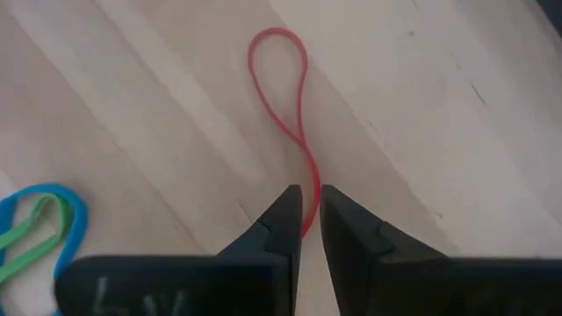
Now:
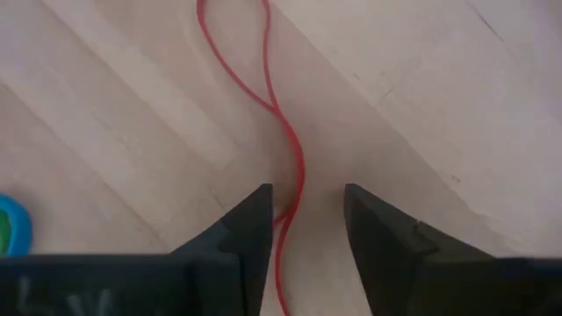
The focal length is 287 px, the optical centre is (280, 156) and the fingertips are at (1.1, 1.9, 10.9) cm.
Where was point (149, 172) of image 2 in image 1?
[190, 181]
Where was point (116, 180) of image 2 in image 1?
[162, 185]
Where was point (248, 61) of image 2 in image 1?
[284, 100]
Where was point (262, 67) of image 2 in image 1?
[295, 107]
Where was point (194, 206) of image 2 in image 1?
[224, 211]
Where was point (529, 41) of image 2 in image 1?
[508, 109]
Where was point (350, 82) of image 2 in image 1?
[364, 128]
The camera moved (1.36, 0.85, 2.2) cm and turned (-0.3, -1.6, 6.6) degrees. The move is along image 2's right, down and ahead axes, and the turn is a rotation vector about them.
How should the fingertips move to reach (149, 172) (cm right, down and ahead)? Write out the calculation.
Match in image 1: (190, 181)
Lens distortion: small
Corrected for the turn = (190, 181) rotated by (0.3, 1.6, -6.6) degrees = (202, 189)
Disparity in x = 202 - 149 = 53 px
Pixels from centre = 202 - 280 = -78 px
Depth = (focal length * move right - pixels from centre * move ahead) / disparity = (287 * 1.36 - (-78) * 2.2) / 53 = (390.32 - (-171.6)) / 53 = 561.92 / 53 = 10.6 cm
Right of the camera = (x - centre x) * depth / focal length = (149 - 280) * 10.6 / 287 = -4.8 cm
Down from the camera = (y - centre y) * depth / focal length = (172 - 156) * 10.6 / 287 = 0.6 cm
From the fingertips = (right, down, depth) - fingertips = (-4.8, 0.6, 10.6) - (1.1, 1.9, 10.9) = (-5.9, -1.3, -0.3) cm
Between the fingers? no
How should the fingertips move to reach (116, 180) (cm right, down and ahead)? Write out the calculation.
Match in image 1: (162, 185)
Lens distortion: small
Corrected for the turn = (162, 185) rotated by (0.3, 1.6, -6.6) degrees = (175, 196)
Disparity in x = 175 - 116 = 59 px
Pixels from centre = 175 - 280 = -105 px
Depth = (focal length * move right - pixels from centre * move ahead) / disparity = (287 * 1.36 - (-105) * 2.2) / 59 = (390.32 - (-231)) / 59 = 621.32 / 59 = 10.5 cm
Right of the camera = (x - centre x) * depth / focal length = (116 - 280) * 10.5 / 287 = -6.0 cm
Down from the camera = (y - centre y) * depth / focal length = (180 - 156) * 10.5 / 287 = 0.9 cm
From the fingertips = (right, down, depth) - fingertips = (-6.0, 0.9, 10.5) - (1.1, 1.9, 10.9) = (-7.1, -1.0, -0.4) cm
Between the fingers? no
